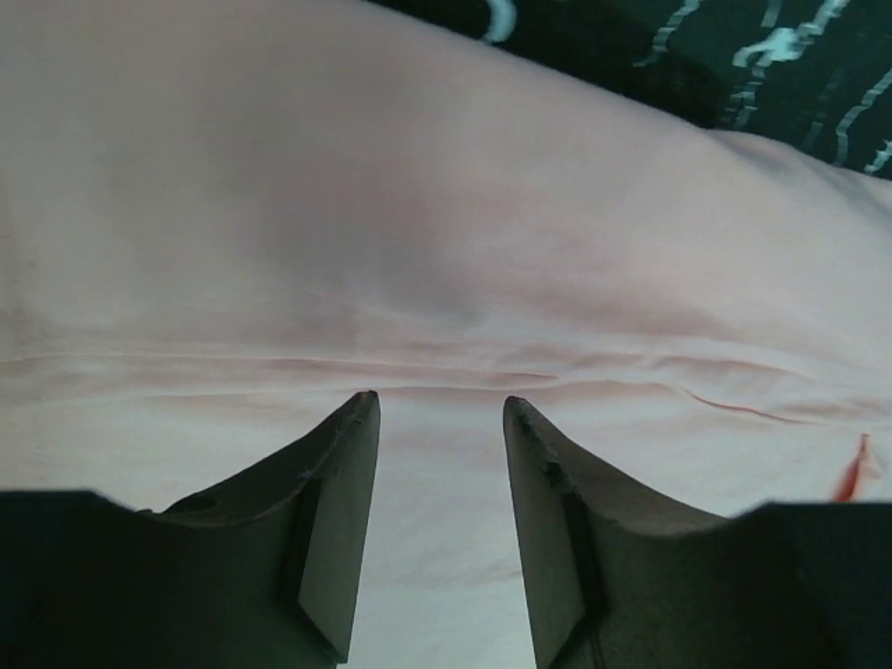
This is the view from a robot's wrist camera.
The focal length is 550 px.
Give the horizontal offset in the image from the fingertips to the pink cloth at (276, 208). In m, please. 0.043 meters to the left to line up with the pink cloth at (276, 208).
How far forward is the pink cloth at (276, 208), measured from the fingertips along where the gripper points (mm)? The pink cloth at (276, 208): 36 millimeters.
